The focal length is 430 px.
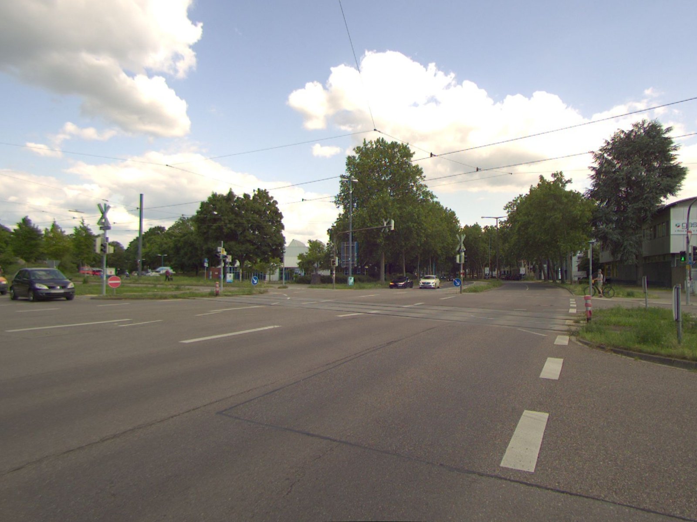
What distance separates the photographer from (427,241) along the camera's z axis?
222 ft

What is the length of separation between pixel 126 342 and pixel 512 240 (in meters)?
68.4

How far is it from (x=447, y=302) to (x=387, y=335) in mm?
10558

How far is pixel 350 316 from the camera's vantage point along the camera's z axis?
1289 centimetres

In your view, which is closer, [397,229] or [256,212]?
[397,229]

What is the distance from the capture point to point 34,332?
381 inches

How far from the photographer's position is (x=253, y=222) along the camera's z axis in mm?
58056

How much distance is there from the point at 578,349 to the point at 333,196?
52681 millimetres

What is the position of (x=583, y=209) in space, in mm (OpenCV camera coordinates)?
(24806, -5215, 43514)

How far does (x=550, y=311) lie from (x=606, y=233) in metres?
36.5

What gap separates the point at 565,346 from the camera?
771cm

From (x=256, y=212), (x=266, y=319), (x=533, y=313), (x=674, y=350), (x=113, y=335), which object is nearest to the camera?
(x=674, y=350)

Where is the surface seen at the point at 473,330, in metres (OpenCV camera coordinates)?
(2.90, 1.56, 9.75)

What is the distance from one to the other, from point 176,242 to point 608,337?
81315mm

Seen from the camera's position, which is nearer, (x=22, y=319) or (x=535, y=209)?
(x=22, y=319)

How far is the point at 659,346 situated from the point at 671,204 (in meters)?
47.4

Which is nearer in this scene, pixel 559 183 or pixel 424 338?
pixel 424 338

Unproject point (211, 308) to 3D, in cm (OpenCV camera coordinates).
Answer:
(-474, 160, 1535)

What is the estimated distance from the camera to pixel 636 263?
4696cm

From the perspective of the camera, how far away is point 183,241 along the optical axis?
7488 centimetres

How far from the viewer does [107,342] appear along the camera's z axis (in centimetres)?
841

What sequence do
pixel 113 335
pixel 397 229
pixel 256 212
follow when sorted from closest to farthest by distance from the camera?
pixel 113 335, pixel 397 229, pixel 256 212

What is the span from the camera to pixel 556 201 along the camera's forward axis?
47.7 meters
